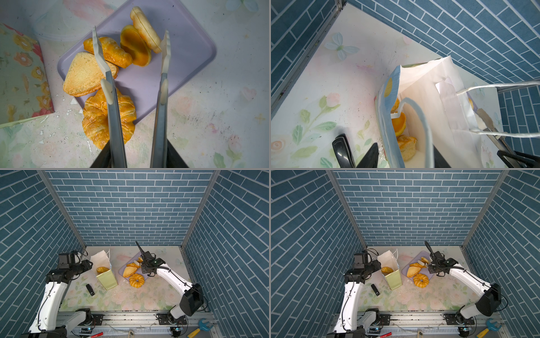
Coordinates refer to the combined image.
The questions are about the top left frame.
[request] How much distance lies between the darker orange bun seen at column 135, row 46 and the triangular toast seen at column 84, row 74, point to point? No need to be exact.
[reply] In the real scene, the darker orange bun seen at column 135, row 46 and the triangular toast seen at column 84, row 74 are separated by 13 cm, point to point.
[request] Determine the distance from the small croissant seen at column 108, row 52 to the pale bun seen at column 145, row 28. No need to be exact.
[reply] The pale bun seen at column 145, row 28 lies at a distance from the small croissant seen at column 108, row 52 of about 9 cm.
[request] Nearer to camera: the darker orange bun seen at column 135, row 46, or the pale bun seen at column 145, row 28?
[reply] Of the darker orange bun seen at column 135, row 46 and the pale bun seen at column 145, row 28, the camera is closer to the pale bun.
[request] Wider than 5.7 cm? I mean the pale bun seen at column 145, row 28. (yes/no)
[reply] no
